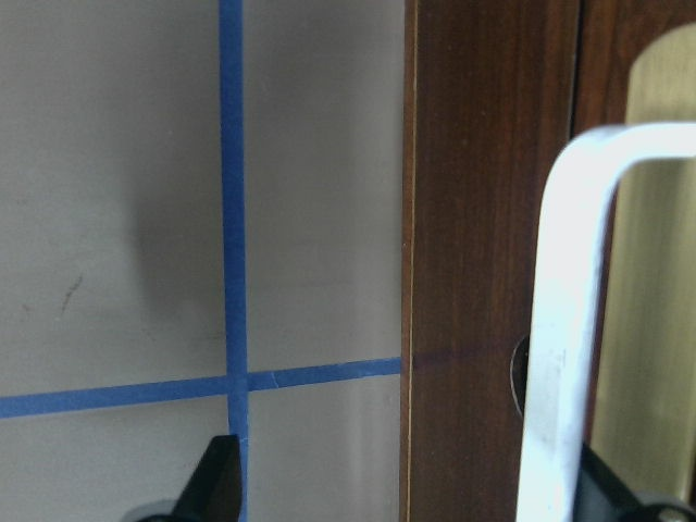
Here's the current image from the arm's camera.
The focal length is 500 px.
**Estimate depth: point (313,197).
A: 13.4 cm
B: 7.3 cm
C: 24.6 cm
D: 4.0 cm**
C

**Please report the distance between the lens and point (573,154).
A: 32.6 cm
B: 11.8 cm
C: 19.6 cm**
B

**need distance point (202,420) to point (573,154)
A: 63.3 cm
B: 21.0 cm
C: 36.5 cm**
B

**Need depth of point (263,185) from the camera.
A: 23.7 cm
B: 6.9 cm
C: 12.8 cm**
A

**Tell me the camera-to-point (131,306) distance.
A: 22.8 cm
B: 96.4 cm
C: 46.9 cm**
A

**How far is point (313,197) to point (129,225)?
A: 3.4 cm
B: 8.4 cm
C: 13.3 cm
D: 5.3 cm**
B

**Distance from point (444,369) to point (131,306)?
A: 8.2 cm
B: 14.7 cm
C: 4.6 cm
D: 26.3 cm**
B

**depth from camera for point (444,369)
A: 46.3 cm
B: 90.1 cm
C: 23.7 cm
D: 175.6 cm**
C

